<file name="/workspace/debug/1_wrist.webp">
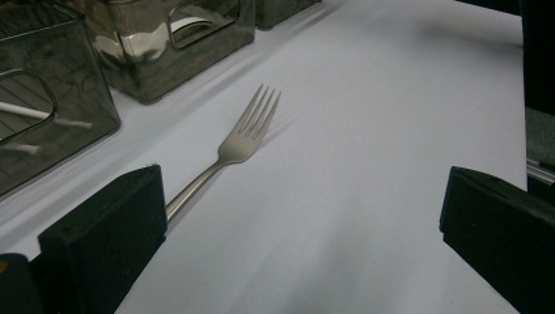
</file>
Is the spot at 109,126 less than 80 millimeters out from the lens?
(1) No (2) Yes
(1) No
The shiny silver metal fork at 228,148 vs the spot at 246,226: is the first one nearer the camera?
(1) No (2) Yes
(1) No
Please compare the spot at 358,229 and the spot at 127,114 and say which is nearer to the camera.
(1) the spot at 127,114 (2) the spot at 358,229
(2) the spot at 358,229
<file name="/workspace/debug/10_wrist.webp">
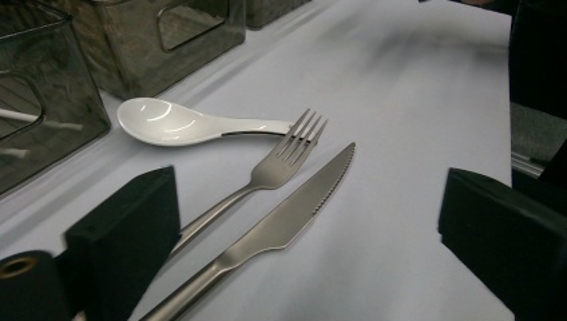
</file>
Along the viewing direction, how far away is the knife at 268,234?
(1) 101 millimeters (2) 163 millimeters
(2) 163 millimeters
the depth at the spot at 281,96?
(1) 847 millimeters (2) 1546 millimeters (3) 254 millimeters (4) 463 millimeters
(3) 254 millimeters
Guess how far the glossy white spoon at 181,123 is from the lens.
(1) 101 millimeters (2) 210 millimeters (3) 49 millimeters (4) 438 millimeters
(2) 210 millimeters
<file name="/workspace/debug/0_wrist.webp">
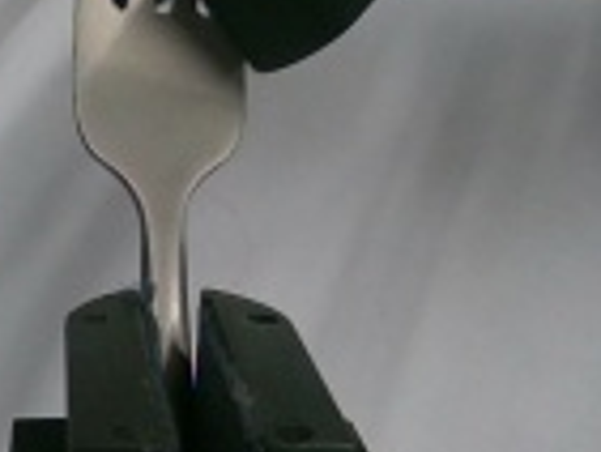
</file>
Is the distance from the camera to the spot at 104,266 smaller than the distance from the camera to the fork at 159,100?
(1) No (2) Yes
(1) No
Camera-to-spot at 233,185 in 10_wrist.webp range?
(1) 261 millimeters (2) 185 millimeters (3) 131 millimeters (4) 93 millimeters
(2) 185 millimeters
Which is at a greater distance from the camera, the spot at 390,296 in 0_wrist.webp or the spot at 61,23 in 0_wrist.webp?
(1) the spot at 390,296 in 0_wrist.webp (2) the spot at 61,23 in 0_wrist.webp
(2) the spot at 61,23 in 0_wrist.webp
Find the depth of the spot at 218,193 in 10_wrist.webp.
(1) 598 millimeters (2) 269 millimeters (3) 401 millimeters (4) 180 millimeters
(4) 180 millimeters
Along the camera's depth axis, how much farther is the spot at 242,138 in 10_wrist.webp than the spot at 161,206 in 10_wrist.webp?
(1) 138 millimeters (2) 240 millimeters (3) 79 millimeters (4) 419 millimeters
(1) 138 millimeters
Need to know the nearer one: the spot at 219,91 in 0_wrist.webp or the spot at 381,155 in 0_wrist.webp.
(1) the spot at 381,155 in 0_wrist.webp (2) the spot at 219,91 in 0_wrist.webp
(2) the spot at 219,91 in 0_wrist.webp
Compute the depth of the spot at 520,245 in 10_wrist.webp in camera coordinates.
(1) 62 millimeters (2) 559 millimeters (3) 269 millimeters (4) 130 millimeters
(1) 62 millimeters
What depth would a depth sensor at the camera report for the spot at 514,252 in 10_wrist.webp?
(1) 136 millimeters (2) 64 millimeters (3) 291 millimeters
(2) 64 millimeters
